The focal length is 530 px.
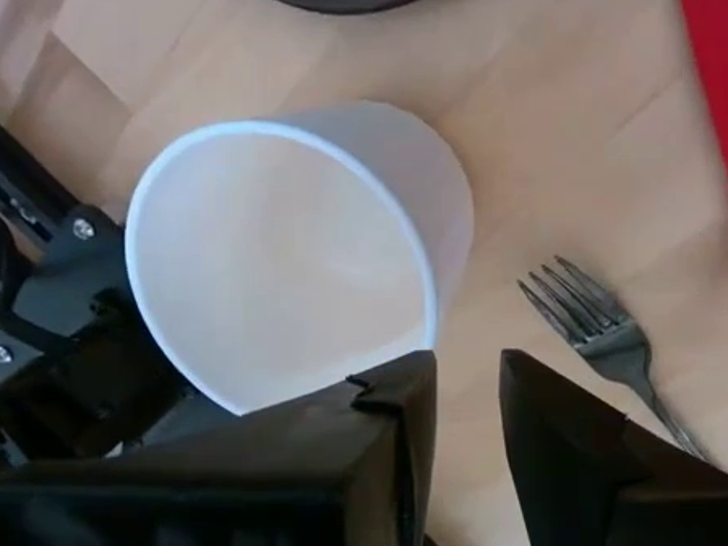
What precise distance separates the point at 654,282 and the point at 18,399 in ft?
0.790

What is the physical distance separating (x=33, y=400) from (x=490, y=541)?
224 mm

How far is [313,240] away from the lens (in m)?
0.193

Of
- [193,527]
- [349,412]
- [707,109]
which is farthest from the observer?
[707,109]

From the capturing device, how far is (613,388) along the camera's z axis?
21.8cm

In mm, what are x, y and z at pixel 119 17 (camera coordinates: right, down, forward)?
(-100, -105, 223)

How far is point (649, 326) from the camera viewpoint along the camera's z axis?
0.671ft

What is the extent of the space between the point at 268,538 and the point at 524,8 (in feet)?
0.622

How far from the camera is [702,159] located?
0.177 meters

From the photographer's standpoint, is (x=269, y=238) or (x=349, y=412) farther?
(x=269, y=238)

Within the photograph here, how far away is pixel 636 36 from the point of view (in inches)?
6.70

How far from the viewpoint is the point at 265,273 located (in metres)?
0.180

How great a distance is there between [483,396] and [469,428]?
0.82 inches

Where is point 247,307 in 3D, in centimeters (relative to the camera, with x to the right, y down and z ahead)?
(-3.7, 1.1, 17.3)

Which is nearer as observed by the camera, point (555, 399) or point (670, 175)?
point (555, 399)

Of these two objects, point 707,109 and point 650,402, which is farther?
point 650,402

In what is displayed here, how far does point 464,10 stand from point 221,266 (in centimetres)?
12.2

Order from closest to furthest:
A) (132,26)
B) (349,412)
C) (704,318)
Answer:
(349,412)
(704,318)
(132,26)

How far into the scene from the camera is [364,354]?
176mm

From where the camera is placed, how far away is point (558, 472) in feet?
0.232

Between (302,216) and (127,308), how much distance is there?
4.18 inches

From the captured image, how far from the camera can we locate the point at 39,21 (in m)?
0.235

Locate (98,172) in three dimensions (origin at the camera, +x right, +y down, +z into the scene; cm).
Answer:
(-12.4, -4.7, 25.5)
